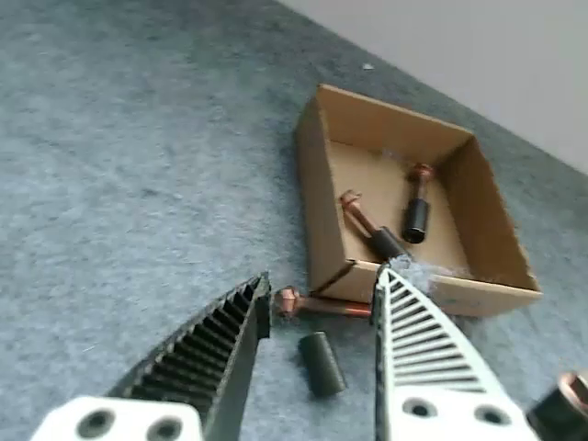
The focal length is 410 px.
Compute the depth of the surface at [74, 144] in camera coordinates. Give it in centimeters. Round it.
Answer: About 26 centimeters.
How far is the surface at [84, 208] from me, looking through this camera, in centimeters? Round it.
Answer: About 24 centimeters.
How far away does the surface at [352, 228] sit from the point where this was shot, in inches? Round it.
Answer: About 12 inches.
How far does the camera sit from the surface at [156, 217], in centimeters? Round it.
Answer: About 25 centimeters.
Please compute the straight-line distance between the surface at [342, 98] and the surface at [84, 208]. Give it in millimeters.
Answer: About 195 millimeters.
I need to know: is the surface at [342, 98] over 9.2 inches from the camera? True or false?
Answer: True.
